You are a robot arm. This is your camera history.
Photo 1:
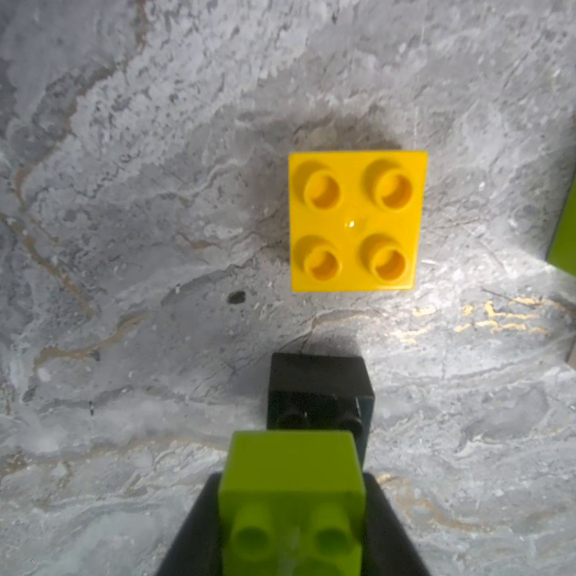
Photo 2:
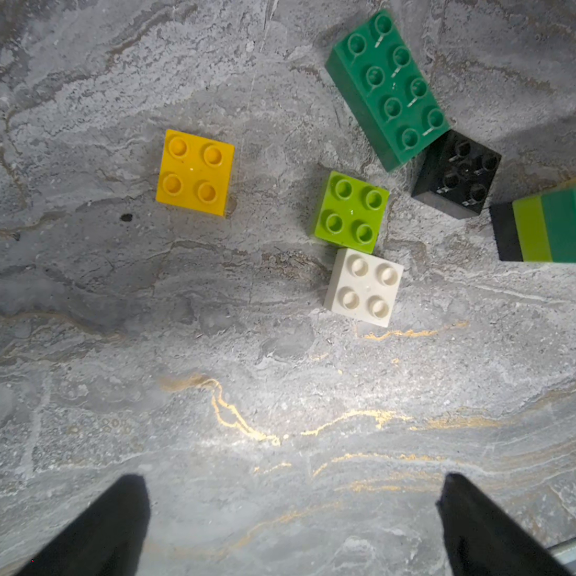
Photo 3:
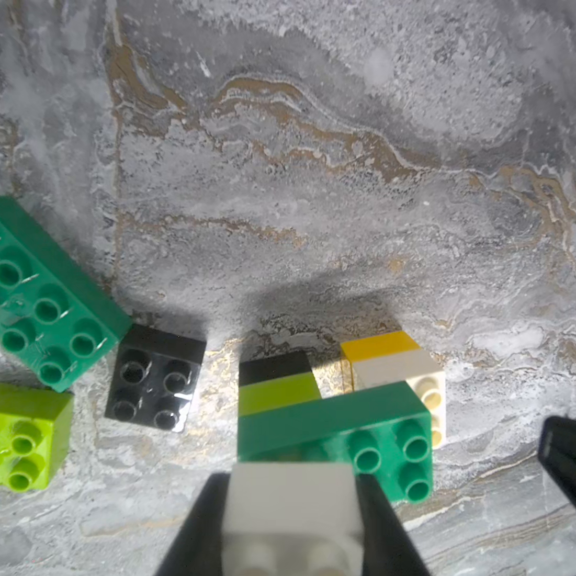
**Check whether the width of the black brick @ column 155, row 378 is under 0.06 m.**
yes

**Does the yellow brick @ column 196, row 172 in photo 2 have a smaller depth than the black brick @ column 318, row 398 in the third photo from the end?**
no

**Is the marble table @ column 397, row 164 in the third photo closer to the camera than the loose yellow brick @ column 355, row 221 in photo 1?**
no

